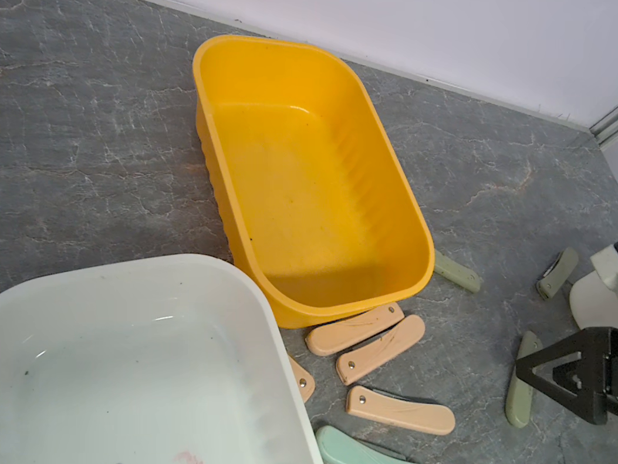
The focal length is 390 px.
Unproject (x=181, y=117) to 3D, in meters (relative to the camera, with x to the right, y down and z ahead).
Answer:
(-0.119, -0.098, 0.380)

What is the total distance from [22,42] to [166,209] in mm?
184

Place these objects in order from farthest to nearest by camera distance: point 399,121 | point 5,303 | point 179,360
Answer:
point 399,121 → point 179,360 → point 5,303

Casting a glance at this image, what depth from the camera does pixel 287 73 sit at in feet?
1.317

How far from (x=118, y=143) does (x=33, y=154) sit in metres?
0.062

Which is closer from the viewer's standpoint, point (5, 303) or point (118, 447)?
point (5, 303)

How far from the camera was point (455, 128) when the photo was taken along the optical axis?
0.556 metres

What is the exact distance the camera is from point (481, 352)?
386mm

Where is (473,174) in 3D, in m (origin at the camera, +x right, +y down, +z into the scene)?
(0.213, -0.068, 0.524)

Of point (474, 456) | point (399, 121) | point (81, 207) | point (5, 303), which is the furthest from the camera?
point (399, 121)

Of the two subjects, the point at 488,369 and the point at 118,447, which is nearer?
the point at 118,447

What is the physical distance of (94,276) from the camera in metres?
0.218

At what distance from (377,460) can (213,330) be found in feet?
0.502

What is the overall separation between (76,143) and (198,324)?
0.172 metres

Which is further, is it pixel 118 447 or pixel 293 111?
pixel 293 111

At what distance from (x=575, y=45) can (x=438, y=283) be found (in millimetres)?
453

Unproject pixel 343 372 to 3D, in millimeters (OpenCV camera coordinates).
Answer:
(27, 106, 310)

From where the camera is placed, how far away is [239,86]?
1.285 feet

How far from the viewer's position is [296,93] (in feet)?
1.377

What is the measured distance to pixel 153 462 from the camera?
23.7cm

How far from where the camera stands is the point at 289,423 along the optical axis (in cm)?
23.2

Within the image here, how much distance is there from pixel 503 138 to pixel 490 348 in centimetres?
32.6

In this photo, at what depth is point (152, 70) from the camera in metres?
0.392
